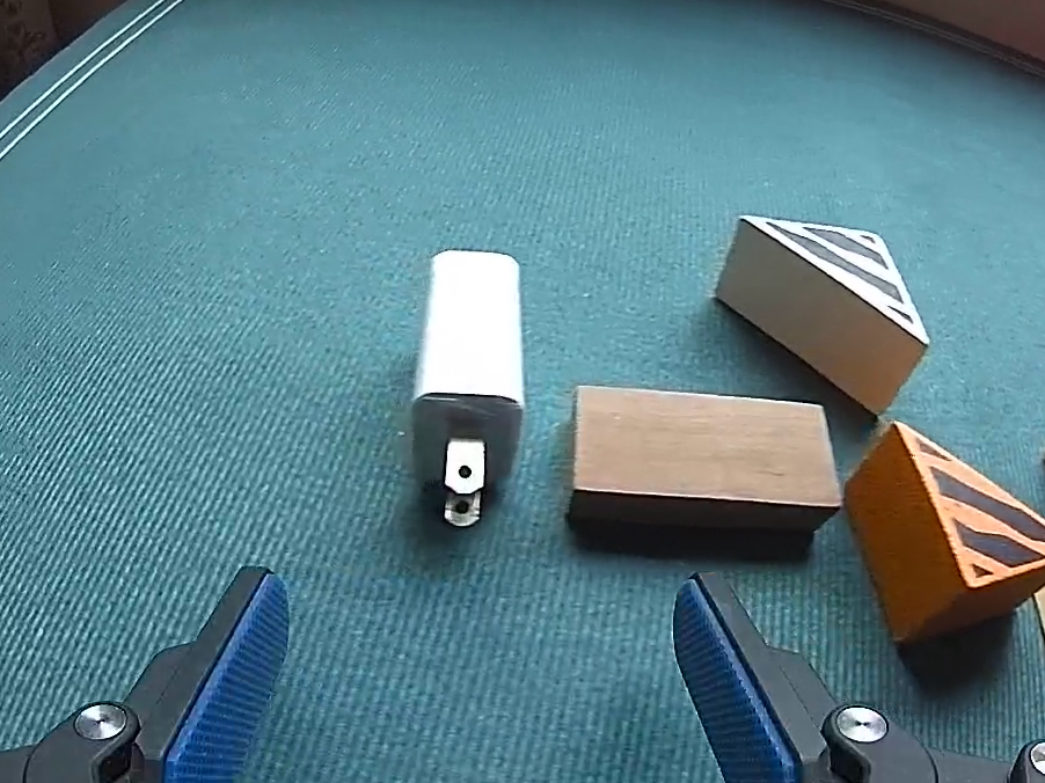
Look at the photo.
Question: I'm curious how wide the white charger plug located at [472, 373] is.
Answer: ~2.1 cm

Question: How long would the white charger plug located at [472, 373] be if I held it up to a ruler?
Answer: ~6.1 cm

